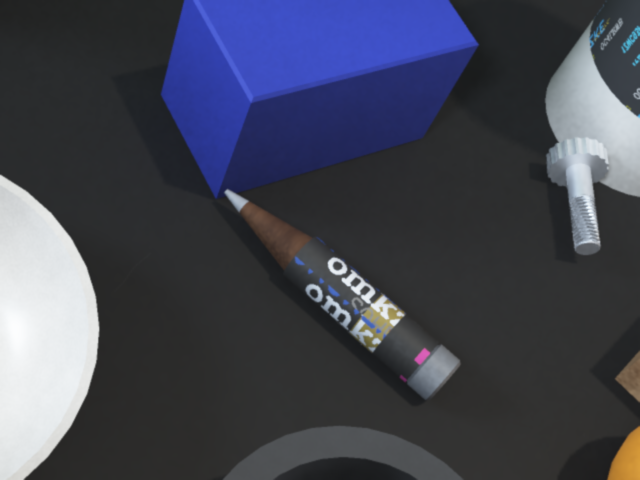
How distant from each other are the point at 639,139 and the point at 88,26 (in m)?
0.22

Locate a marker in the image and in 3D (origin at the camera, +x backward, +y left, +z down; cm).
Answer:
(353, 302), at (-37.0, -1.1, 2.1)

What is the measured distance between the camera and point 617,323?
0.42m

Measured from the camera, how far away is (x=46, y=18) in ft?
1.37

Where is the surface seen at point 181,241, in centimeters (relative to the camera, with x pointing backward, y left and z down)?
(-38.3, 4.9, 0.1)

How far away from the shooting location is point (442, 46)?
38.3 centimetres

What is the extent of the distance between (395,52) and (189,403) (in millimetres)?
138

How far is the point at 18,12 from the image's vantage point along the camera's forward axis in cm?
41.5

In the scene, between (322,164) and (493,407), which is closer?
(493,407)

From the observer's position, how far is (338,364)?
0.38 metres

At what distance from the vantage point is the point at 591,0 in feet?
1.68

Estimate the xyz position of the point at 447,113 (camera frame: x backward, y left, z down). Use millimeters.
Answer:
(-449, -52, -52)

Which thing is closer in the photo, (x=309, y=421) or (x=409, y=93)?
(x=309, y=421)

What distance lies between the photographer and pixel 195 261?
1.249 ft

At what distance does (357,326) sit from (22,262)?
0.368ft

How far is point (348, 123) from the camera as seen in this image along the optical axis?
0.39m

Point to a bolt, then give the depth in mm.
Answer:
(578, 176), 429 mm

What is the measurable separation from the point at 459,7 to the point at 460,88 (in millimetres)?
47

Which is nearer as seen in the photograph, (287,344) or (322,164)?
(287,344)
